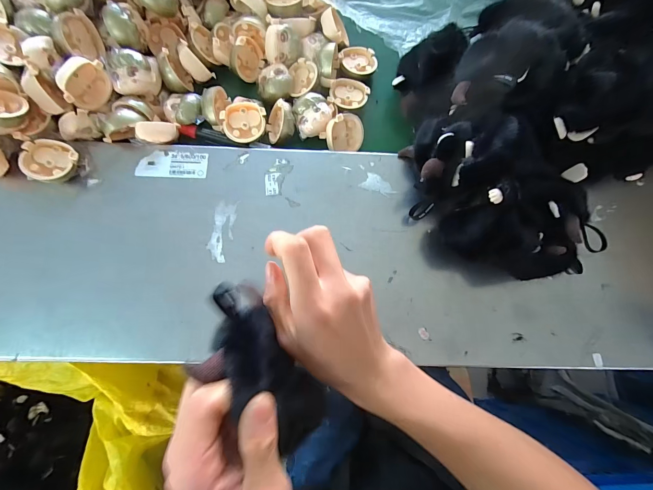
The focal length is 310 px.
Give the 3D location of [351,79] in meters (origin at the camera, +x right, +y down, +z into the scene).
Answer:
(0.033, -0.216, 0.402)

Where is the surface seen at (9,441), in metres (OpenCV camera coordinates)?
(-0.613, 0.380, 0.595)

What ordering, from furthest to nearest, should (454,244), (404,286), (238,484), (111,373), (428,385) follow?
(111,373), (404,286), (454,244), (428,385), (238,484)

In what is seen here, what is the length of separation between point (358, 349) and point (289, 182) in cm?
20.8

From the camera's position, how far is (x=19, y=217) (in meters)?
0.33

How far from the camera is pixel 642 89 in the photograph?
0.30 meters

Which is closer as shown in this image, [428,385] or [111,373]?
[428,385]

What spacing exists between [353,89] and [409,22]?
144mm

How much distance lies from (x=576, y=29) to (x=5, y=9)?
23.14 inches

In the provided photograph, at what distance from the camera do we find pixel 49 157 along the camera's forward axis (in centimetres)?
33.2

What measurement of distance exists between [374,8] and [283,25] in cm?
14.7

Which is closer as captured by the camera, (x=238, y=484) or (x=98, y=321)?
(x=238, y=484)

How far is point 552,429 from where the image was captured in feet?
2.59

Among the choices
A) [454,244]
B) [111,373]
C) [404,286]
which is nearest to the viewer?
[454,244]

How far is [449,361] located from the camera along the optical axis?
12.57 inches

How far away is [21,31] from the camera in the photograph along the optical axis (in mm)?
327

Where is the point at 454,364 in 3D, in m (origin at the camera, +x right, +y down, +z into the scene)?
(0.133, 0.123, 0.319)

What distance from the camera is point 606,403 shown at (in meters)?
0.72

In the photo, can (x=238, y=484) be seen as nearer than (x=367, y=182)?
Yes

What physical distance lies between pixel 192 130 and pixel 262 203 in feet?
0.46

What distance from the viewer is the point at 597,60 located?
30.2 cm

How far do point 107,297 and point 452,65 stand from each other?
453mm

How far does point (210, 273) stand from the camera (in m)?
0.33
